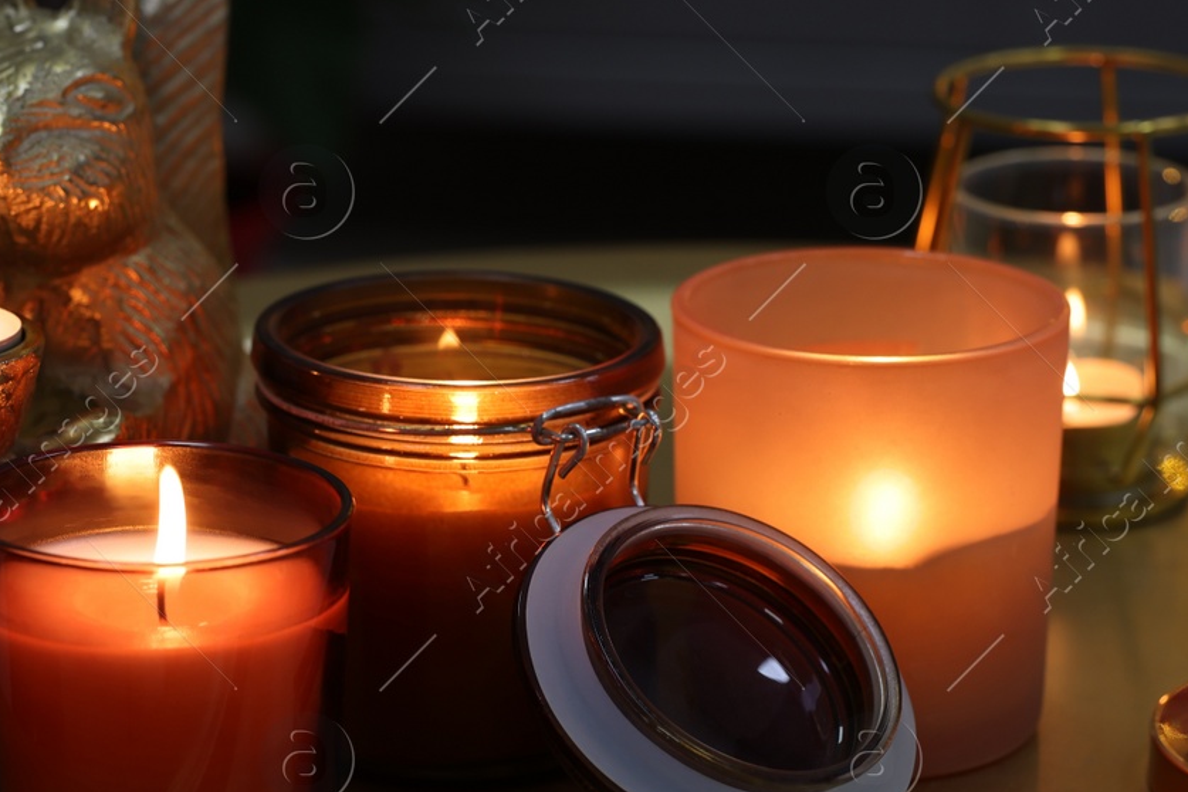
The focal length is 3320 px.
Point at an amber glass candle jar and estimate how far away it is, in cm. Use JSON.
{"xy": [449, 484], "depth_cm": 62.8}
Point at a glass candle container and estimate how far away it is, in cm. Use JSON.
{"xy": [896, 457], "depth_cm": 63.7}
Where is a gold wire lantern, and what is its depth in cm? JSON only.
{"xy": [1097, 260], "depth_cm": 82.8}
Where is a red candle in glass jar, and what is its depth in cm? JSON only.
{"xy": [154, 687], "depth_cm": 56.4}
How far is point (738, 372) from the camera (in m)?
0.640
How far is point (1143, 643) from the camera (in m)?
0.721
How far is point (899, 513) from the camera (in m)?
0.643
